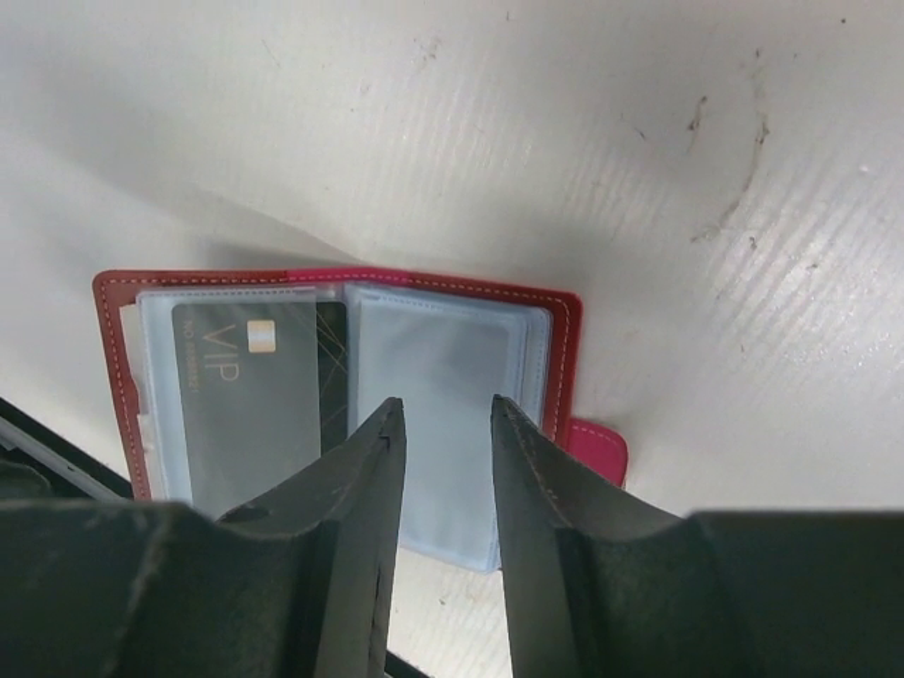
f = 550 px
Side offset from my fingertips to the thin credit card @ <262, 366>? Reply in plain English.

The left/right gap between the gripper fingers and the thin credit card @ <262, 366> measures 6.4 centimetres left.

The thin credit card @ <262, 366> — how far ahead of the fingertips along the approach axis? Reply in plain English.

Along the gripper's pointing direction, the thin credit card @ <262, 366> lies ahead of the fingertips by 3.2 centimetres.

